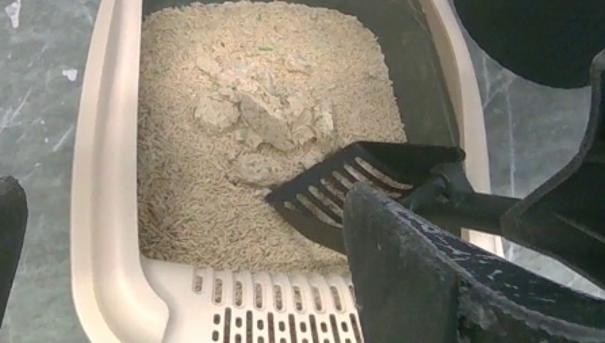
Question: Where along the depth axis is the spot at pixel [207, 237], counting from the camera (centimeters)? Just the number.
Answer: 41.6

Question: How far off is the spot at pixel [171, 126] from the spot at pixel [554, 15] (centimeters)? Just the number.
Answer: 33.8

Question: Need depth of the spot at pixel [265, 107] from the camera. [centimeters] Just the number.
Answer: 43.3

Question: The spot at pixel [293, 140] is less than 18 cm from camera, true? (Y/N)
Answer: N.

